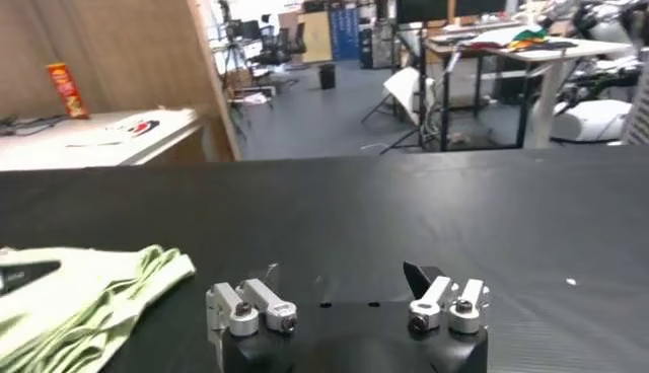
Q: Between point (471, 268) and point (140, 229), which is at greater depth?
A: point (140, 229)
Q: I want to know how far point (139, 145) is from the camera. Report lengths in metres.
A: 0.938
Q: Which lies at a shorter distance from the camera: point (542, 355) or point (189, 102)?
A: point (542, 355)
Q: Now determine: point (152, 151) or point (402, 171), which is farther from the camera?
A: point (152, 151)
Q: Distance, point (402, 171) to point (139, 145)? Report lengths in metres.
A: 0.765
